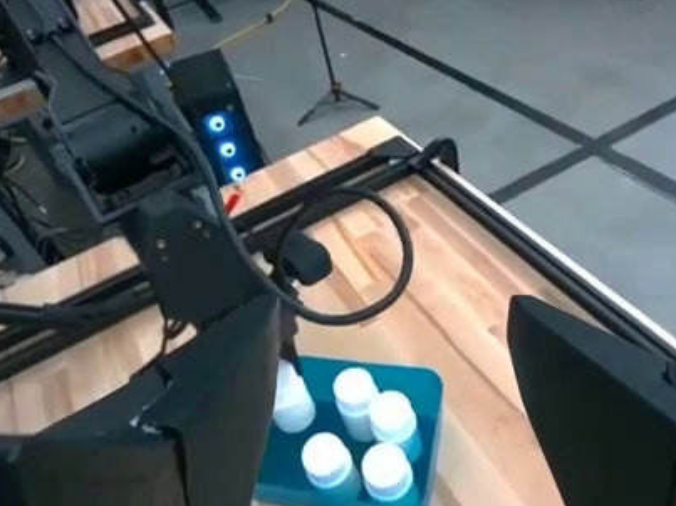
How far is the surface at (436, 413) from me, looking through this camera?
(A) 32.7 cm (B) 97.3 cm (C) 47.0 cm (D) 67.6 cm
(C)
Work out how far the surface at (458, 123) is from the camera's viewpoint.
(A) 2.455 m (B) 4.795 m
(A)
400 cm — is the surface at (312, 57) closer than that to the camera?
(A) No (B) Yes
(B)
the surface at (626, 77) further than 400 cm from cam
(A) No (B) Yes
(A)
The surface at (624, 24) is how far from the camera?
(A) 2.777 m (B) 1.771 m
(A)
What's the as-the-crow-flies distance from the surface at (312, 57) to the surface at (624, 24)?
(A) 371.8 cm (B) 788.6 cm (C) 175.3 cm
(C)
